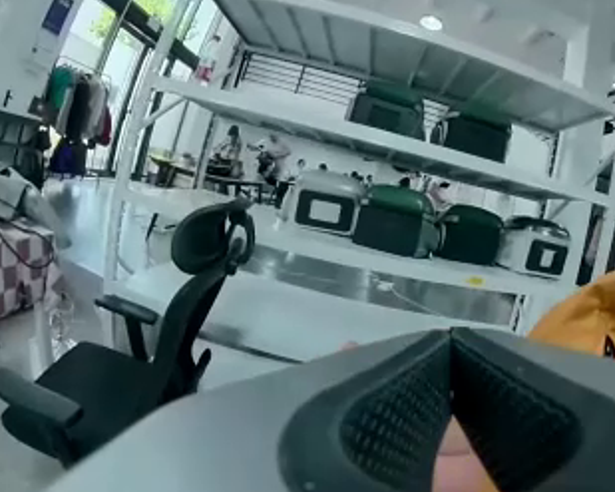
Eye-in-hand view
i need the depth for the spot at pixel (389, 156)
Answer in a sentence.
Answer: The z-distance from the camera to the spot at pixel (389, 156) is 1.4 meters.
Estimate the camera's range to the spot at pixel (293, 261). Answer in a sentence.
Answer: In camera coordinates, the spot at pixel (293, 261) has a depth of 3.9 meters.
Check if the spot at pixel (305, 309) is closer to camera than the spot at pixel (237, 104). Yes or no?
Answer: no
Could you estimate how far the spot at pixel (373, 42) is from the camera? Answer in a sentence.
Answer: From the viewpoint of this photo, the spot at pixel (373, 42) is 1.0 meters away.
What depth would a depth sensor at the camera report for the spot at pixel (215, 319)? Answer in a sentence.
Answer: The spot at pixel (215, 319) appears at a camera distance of 1.2 meters.
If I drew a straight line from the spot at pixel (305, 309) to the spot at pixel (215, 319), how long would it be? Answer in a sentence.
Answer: The actual distance between the spot at pixel (305, 309) and the spot at pixel (215, 319) is close to 0.4 meters.
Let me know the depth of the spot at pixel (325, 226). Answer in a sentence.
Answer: The spot at pixel (325, 226) lies at roughly 1.3 meters from the camera.
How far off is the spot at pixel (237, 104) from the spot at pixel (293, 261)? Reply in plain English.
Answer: Straight-line distance, the spot at pixel (293, 261) to the spot at pixel (237, 104): 3.0 meters.
